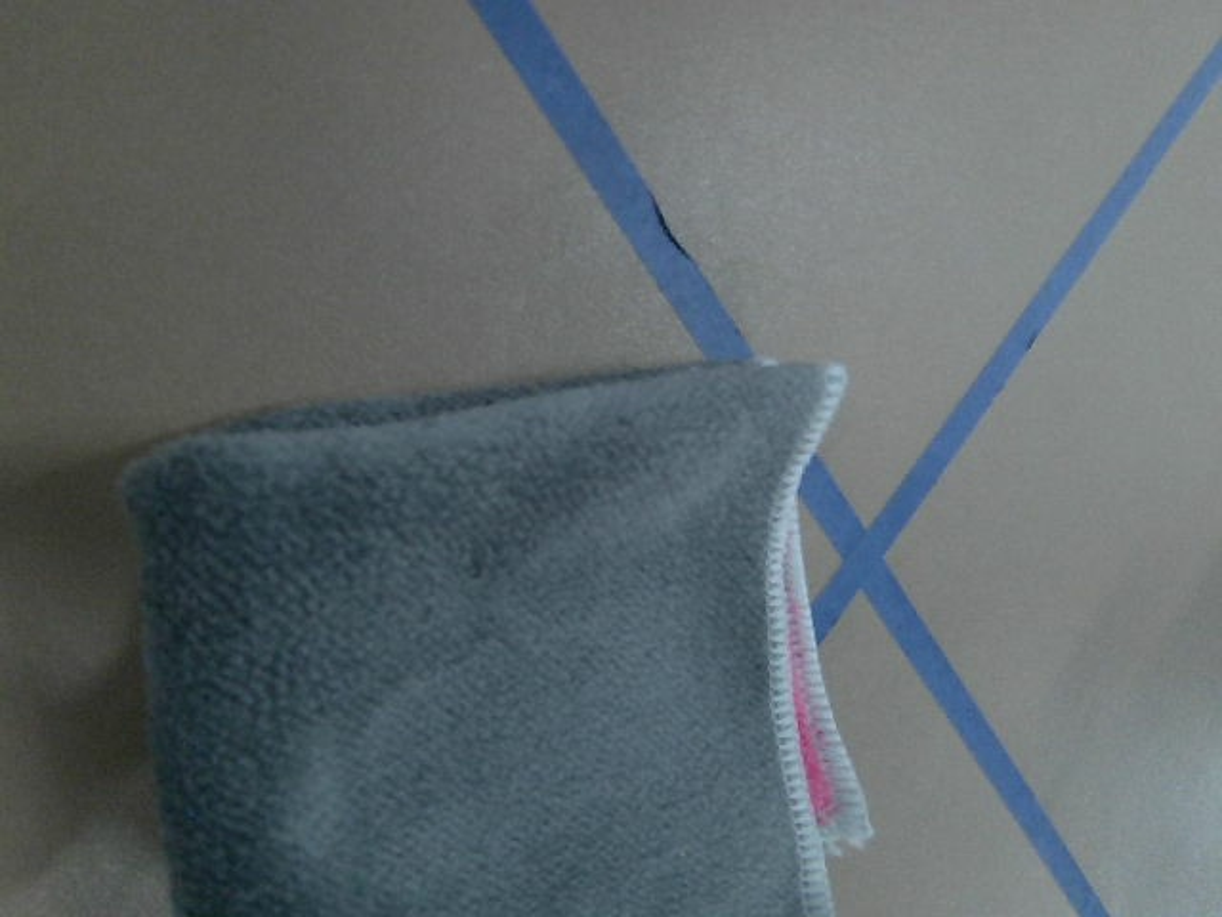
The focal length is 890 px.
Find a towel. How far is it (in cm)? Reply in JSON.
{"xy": [482, 660], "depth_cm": 15.3}
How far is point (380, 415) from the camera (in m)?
0.148
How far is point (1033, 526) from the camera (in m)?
0.256
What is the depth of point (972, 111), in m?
0.220
